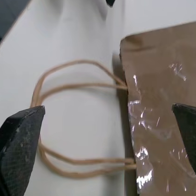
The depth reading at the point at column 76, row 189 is 5.4 inches.
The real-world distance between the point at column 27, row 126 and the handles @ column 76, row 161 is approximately 3.2 inches.
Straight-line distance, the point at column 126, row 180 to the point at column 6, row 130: 5.1 inches.
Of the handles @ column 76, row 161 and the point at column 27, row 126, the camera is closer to the point at column 27, row 126.
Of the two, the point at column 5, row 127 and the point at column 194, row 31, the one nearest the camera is the point at column 5, row 127.
